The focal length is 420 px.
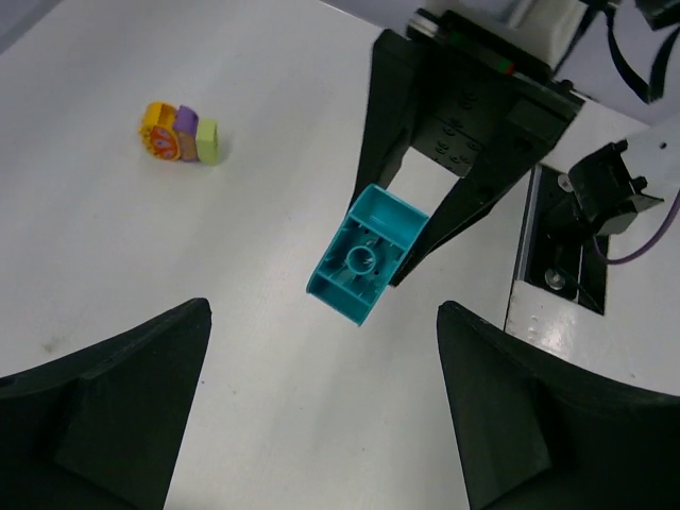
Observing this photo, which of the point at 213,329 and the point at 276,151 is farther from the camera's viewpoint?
the point at 276,151

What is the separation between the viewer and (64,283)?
1.358 feet

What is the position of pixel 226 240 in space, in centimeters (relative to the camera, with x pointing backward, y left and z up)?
(-46.7, 12.2, 2.4)

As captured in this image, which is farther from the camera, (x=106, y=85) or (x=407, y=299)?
(x=106, y=85)

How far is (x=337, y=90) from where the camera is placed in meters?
0.591

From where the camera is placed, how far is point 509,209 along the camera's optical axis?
569 millimetres

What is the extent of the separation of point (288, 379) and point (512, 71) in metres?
0.346

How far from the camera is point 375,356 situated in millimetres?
450

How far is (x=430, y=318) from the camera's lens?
481mm

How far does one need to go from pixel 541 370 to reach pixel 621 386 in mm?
14

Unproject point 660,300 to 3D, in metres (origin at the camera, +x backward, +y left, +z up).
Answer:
(-0.562, -0.445, -0.053)

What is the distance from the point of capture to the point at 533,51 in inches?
6.17

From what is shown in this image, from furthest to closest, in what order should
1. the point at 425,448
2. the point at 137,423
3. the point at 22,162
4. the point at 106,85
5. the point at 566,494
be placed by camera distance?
1. the point at 106,85
2. the point at 22,162
3. the point at 425,448
4. the point at 137,423
5. the point at 566,494

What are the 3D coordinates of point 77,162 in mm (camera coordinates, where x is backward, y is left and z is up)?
(-467, 294, 113)

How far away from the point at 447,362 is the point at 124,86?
0.553 m

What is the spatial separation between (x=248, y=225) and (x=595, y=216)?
1.287ft

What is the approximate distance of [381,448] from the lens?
0.415 meters

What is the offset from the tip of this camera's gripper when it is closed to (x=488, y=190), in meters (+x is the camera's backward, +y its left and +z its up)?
(-0.043, -0.076, 0.050)

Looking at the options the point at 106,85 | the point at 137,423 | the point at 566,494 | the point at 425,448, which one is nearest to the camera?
the point at 566,494

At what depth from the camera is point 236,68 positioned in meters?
0.569

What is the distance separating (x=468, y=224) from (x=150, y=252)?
1.135 ft

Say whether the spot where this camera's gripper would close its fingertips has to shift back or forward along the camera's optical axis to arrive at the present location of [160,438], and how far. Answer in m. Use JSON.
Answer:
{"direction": "back", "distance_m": 0.040}

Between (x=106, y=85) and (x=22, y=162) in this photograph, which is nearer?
(x=22, y=162)

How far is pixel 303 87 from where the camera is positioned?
1.903 ft

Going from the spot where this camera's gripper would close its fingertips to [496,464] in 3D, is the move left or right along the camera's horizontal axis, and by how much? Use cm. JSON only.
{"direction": "right", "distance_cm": 4.2}

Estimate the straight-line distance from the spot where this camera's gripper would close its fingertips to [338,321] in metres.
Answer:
0.312

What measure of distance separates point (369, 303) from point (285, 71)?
0.498m
